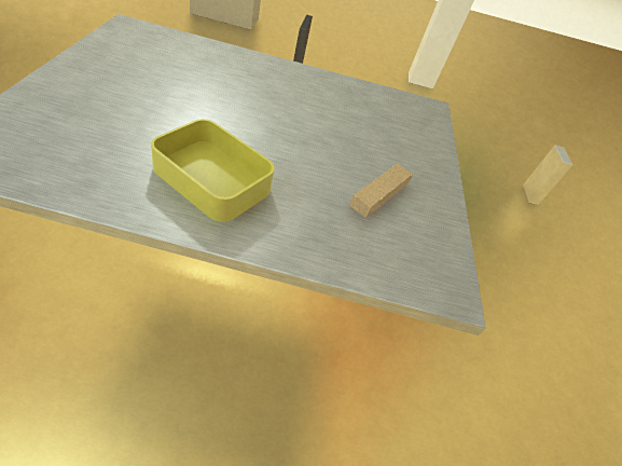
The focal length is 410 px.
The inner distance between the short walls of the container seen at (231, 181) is 0.198 m.
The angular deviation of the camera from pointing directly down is 42°.
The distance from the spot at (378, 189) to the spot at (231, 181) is 0.295 m.
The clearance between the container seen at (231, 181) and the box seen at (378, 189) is 0.161 m.
